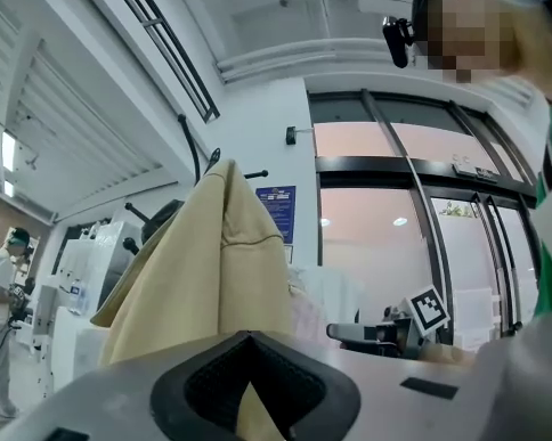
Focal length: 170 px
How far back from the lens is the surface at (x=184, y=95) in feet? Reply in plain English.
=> From the lens, the surface at (x=184, y=95) is about 4 ft away.
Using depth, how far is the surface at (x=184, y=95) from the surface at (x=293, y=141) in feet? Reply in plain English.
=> The surface at (x=293, y=141) lies at a distance from the surface at (x=184, y=95) of about 3 ft.
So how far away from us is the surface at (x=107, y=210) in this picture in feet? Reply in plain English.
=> The camera's distance to the surface at (x=107, y=210) comes out to 6 ft.
